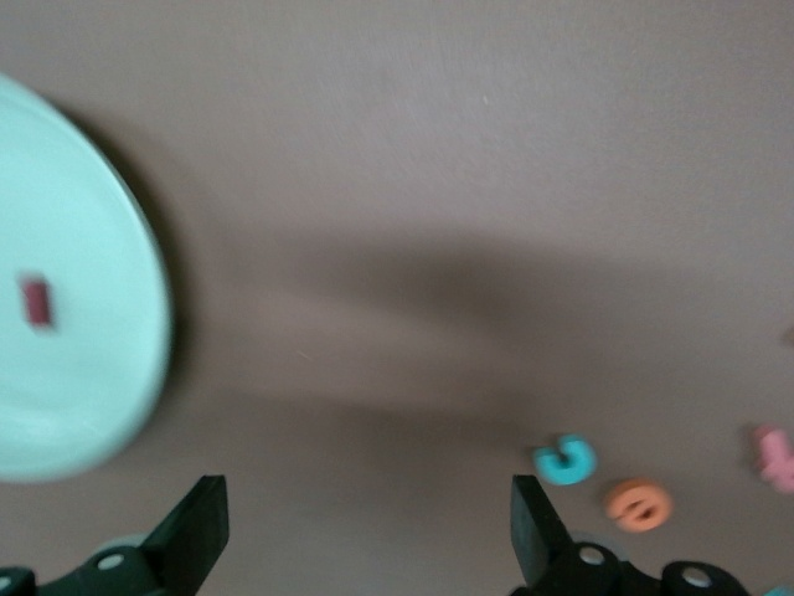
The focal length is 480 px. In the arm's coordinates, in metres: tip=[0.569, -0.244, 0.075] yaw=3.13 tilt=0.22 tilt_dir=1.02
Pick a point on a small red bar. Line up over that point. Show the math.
Small red bar: pixel (36, 302)
Going straight down, the gripper lands at: (398, 382)
Gap right in the image ≈ -0.183 m
Gap up in the image ≈ 0.042 m
Image right, in the arm's axes = (cos(yaw), sin(yaw)) = (cos(3.13), sin(3.13)) = (-1.000, 0.012)
Image up, in the arm's axes = (-sin(yaw), cos(yaw)) = (-0.012, -1.000)
Move = gap right × image right + gap up × image up = -0.183 × (-1.000, 0.012) + 0.042 × (-0.012, -1.000) = (0.182, -0.044) m
New position = tip + move = (0.569, -0.244) + (0.182, -0.044) = (0.751, -0.288) m
Length of the move = √(0.182² + (-0.044)²) = 0.187 m
Lined up before the move (within 0.02 m)? 0.187 ≥ 0.02, so no
